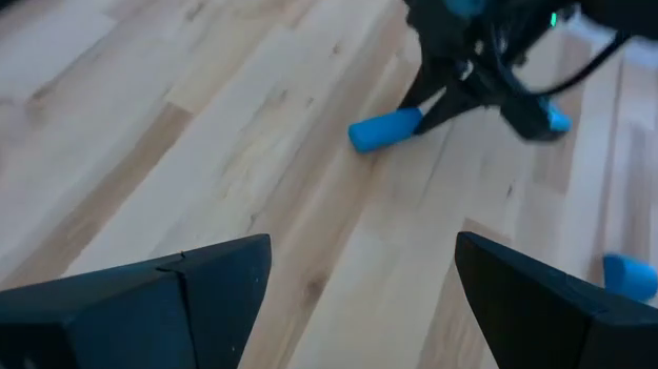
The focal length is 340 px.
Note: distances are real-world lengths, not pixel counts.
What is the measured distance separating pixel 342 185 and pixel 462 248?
210 mm

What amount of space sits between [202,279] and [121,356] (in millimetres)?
26

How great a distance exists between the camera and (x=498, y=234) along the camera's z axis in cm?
30.8

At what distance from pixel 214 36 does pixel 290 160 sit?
16.7 centimetres

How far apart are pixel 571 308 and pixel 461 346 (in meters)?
0.24

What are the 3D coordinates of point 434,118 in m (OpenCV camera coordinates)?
(0.096, -0.060, 0.309)

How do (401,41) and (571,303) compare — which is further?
(401,41)

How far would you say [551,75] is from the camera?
406 mm

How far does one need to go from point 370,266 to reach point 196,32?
0.30 m

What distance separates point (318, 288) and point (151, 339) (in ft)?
0.74

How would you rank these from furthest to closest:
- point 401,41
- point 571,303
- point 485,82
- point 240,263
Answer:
point 401,41 > point 485,82 > point 240,263 > point 571,303

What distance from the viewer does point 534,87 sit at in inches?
15.50

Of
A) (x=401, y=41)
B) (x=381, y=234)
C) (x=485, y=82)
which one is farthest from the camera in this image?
(x=401, y=41)

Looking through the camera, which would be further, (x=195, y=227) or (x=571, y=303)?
(x=195, y=227)

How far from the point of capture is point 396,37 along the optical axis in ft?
1.30

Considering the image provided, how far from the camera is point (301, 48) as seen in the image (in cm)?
37.0

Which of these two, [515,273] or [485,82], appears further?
[485,82]

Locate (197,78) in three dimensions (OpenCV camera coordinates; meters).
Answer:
(-0.129, -0.104, 0.336)

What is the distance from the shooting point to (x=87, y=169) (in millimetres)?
283

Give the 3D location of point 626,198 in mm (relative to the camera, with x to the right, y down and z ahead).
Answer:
(307, 14, 345)

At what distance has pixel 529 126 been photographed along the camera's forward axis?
236 mm

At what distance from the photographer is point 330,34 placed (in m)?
0.39

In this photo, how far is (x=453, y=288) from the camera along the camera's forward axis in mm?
282
